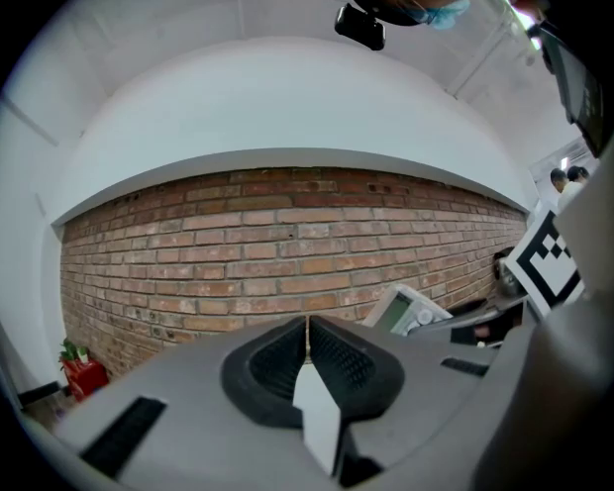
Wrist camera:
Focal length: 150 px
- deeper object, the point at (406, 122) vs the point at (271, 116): The point at (406, 122)
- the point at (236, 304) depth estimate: 430 millimeters
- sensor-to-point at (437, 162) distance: 466 millimeters
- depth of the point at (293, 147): 392 millimeters
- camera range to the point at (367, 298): 475 millimeters
